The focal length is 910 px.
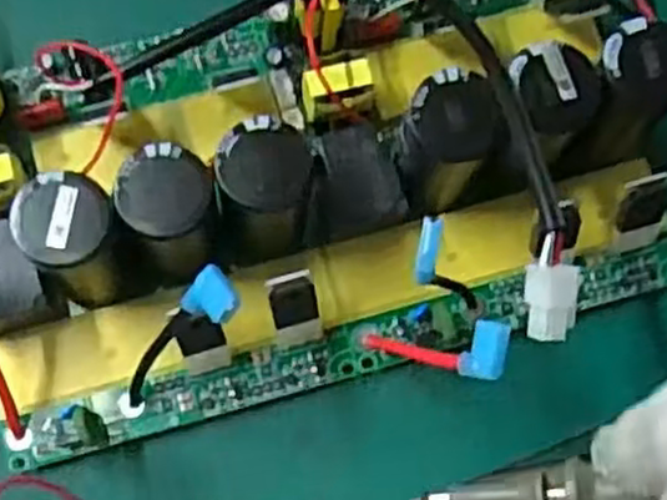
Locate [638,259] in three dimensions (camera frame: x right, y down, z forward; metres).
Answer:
(0.107, 0.005, 0.326)

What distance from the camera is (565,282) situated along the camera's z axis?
248 millimetres

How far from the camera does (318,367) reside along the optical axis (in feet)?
1.006

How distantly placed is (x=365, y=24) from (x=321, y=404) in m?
0.139

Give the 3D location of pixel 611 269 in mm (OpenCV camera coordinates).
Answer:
(97, 8, 324)

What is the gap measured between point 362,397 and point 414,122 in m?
0.094

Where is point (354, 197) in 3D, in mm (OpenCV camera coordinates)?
(7, -16, 303)

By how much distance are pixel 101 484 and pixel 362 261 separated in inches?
4.61

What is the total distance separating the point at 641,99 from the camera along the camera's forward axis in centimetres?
29.1

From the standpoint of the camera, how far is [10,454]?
0.290m

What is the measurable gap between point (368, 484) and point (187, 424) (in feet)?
0.213

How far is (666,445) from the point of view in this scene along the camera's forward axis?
0.597ft

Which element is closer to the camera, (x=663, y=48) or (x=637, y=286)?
(x=663, y=48)

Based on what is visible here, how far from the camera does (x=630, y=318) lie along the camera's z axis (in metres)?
0.325

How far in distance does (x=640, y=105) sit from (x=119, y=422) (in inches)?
7.65

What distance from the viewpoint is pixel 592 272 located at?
0.323 meters

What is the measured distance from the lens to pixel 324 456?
0.998ft

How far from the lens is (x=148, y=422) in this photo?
29.8cm
